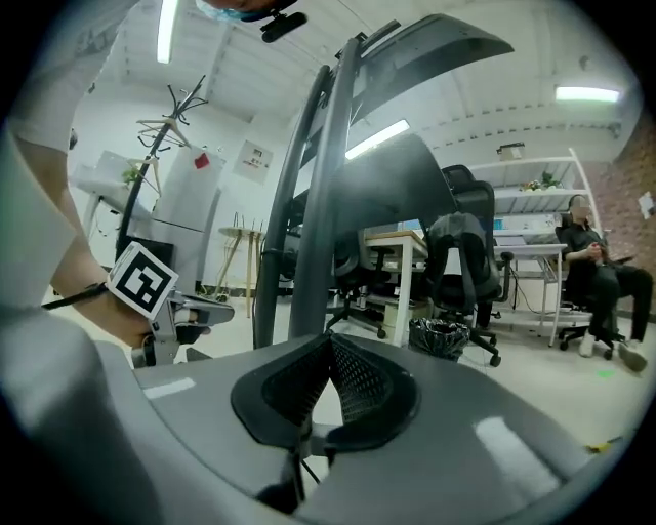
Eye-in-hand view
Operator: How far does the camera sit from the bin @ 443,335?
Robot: 0.387 m
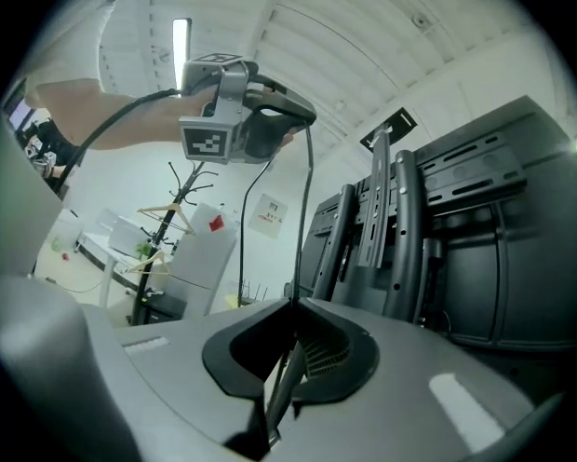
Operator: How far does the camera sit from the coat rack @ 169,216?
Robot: 0.787 m
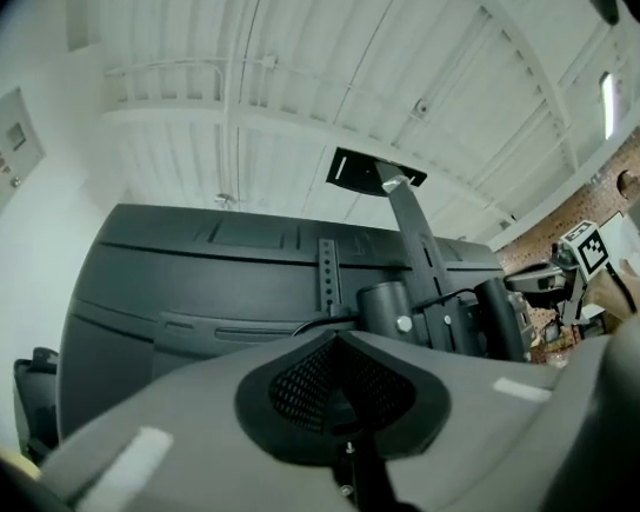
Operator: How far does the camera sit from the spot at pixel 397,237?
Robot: 0.418 m
